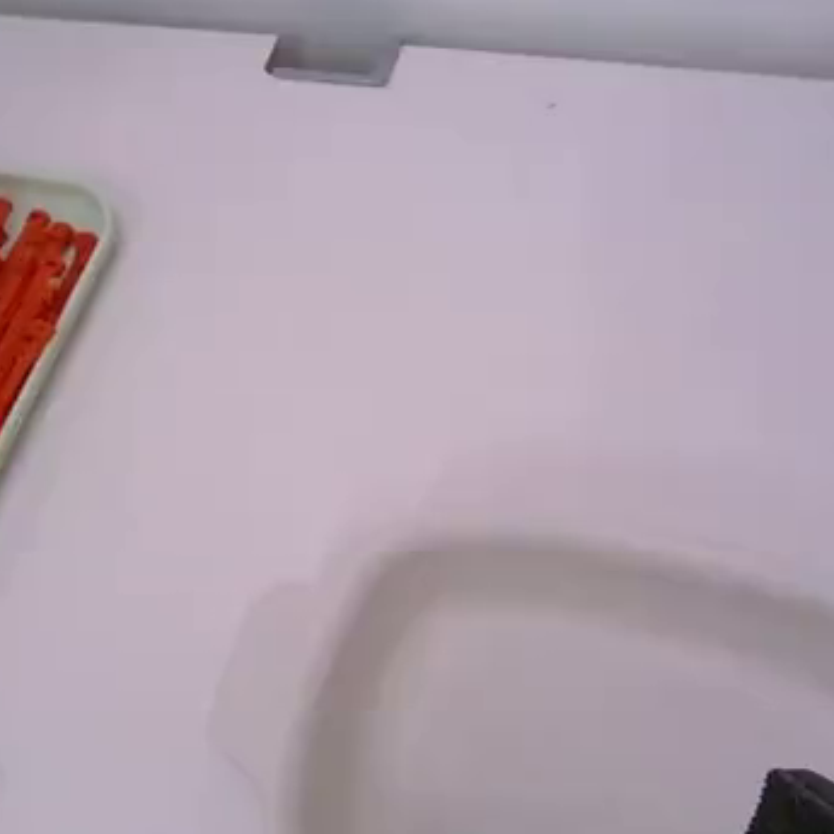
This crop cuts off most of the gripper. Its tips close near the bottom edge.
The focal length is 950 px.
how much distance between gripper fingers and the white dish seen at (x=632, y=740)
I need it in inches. Approx. 9.3 in
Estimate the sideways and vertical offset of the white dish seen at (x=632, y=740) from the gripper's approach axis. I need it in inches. 4.2 in to the right, 5.2 in down
